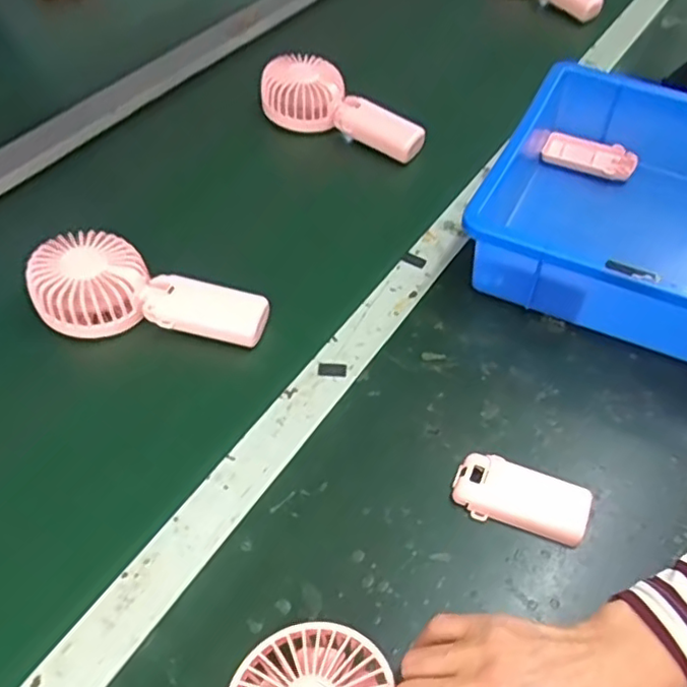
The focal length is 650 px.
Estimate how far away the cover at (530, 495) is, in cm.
45.5
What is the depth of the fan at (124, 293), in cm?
52.3
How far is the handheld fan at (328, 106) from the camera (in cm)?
70.6
